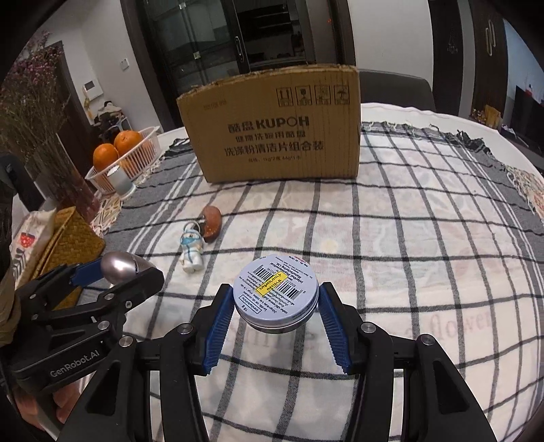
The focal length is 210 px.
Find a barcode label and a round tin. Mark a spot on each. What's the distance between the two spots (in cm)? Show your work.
Barcode label: pixel (263, 273), depth ≈ 11.9 cm
Round tin: pixel (276, 290), depth ≈ 11.0 cm
Gap in the image plane ≈ 1.1 cm
Depth gap = 11.9 - 11.0 = 0.9 cm
Total distance = sqrt(gap in the image plane^2 + depth gap^2) = sqrt(1.1^2 + 0.9^2) = 1.4 cm
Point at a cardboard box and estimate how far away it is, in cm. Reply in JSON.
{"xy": [288, 121], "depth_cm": 22.0}
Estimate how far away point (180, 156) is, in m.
0.446
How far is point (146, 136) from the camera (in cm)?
51.9
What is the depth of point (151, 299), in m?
0.204
